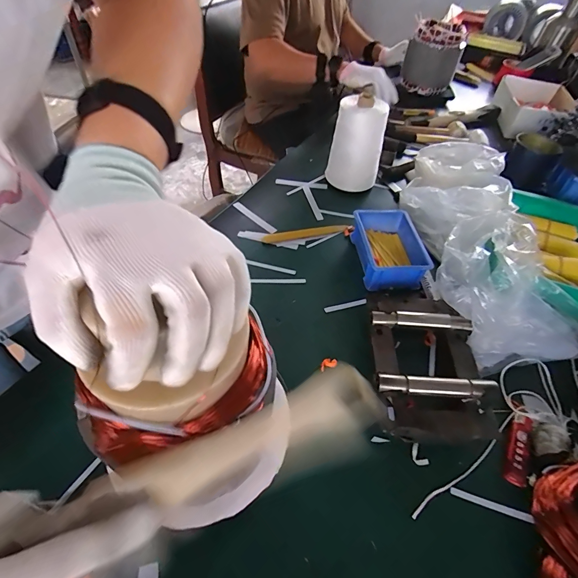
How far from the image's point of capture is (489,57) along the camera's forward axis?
1.15 m

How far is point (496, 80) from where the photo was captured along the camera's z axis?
1.11 metres

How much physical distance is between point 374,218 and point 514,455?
1.291 ft

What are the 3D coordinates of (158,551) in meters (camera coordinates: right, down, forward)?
(-0.121, 0.242, 0.318)

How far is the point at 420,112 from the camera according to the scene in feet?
3.07

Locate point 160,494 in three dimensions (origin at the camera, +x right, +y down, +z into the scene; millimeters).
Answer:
(-73, 116, 196)

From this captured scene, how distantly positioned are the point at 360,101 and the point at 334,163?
0.12 metres

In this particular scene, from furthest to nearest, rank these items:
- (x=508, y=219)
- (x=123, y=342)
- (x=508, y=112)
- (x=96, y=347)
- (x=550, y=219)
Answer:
(x=508, y=112) → (x=550, y=219) → (x=508, y=219) → (x=96, y=347) → (x=123, y=342)

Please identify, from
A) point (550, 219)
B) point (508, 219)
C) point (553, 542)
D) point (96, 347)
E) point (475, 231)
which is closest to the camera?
point (96, 347)

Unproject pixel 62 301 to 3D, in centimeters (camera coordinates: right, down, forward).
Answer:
(-12.1, 0.7, 18.4)

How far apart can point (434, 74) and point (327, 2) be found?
0.43m

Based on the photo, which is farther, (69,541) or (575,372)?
(575,372)

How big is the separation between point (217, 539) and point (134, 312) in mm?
290

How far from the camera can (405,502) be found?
363 mm

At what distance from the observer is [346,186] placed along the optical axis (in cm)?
71.1

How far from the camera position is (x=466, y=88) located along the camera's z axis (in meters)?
1.13

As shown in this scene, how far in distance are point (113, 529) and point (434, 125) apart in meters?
1.02

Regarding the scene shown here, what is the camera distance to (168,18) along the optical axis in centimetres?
28.7

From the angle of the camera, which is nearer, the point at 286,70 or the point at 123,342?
the point at 123,342

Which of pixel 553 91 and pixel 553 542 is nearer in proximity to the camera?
pixel 553 542

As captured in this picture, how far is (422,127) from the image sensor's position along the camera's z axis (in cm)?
87.2

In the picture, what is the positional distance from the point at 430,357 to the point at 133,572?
407 mm

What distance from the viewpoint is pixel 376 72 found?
881 mm
